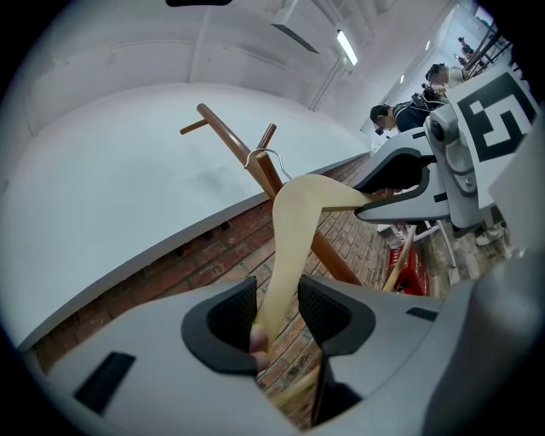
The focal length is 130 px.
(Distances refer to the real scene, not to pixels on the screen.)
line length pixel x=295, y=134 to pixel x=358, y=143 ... 2163 mm
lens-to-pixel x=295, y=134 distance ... 895 mm
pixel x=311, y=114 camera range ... 1717 mm
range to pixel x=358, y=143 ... 2138 mm
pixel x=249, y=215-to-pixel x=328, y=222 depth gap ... 174 mm
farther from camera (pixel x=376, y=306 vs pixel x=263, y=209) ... Pixel x=263, y=209
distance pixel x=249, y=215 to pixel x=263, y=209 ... 79 mm
